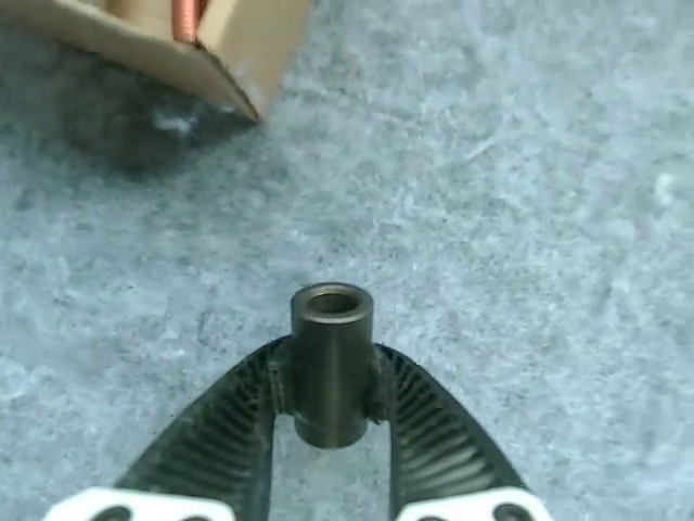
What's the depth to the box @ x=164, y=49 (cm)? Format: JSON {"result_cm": 10.2}
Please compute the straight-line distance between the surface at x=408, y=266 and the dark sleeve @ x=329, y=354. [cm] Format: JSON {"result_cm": 4.7}
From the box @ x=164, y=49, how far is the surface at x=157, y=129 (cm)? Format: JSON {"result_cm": 4.6}
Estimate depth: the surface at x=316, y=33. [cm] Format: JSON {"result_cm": 14.3}
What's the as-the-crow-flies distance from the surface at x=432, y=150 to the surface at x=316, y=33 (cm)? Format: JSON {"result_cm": 4.8}
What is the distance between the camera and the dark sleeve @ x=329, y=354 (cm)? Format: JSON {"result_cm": 10.5}
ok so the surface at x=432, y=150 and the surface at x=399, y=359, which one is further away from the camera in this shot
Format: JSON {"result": "surface at x=432, y=150"}
